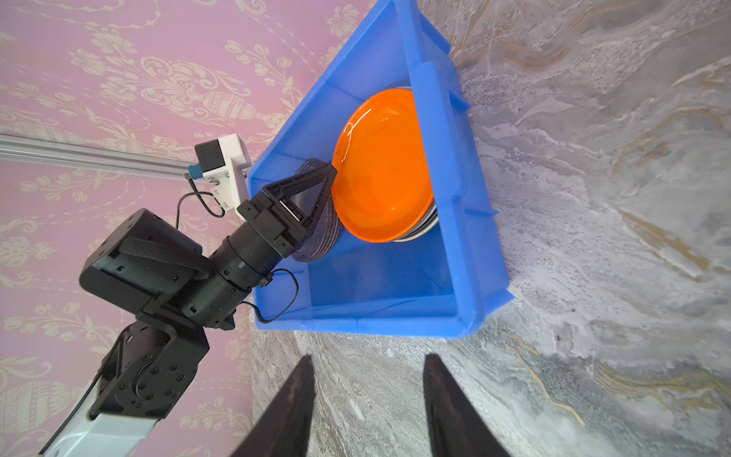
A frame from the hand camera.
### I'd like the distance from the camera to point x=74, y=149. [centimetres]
58.4 centimetres

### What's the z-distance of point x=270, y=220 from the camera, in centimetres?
24.8 centimetres

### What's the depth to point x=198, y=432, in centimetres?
65.3 centimetres

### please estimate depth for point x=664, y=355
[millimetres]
155 millimetres

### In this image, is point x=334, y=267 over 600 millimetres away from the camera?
no

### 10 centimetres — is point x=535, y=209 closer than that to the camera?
no

